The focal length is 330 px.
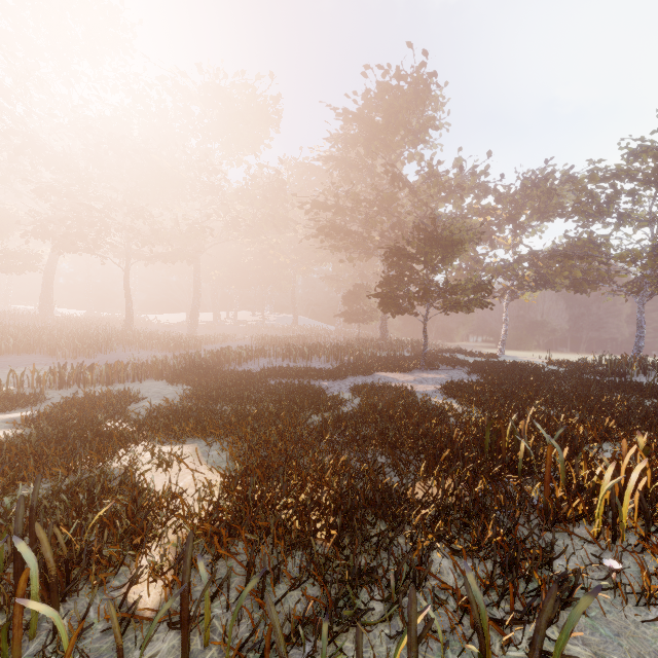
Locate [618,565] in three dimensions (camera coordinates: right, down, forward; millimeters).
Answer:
(3185, 2608, 3621)

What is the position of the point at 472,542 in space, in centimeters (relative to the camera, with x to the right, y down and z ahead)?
(179, 267, 412)

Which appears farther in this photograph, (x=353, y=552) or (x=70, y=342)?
(x=70, y=342)

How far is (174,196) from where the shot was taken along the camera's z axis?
126ft

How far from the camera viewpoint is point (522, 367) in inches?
759

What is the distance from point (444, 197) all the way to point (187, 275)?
53.2 metres

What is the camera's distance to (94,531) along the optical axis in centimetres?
429

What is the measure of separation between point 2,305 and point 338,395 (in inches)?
3032

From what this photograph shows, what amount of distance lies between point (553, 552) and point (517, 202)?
39.1 meters

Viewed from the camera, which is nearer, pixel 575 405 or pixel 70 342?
pixel 575 405

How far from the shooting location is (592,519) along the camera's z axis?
4.94 meters

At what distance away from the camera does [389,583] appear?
3.61m

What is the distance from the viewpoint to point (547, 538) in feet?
14.8

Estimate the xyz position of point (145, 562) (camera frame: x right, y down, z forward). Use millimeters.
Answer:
(-2240, 2855, 4016)

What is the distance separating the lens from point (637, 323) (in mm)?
27125

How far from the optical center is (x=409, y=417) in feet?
29.7

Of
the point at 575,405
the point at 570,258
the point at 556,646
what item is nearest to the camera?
the point at 556,646

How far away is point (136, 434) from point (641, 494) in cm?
956

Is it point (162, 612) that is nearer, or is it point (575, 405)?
point (162, 612)

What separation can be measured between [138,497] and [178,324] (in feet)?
192

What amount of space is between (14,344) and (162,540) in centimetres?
3002

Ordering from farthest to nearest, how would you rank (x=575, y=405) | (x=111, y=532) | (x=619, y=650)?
(x=575, y=405), (x=111, y=532), (x=619, y=650)

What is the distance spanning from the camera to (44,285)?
42.2m
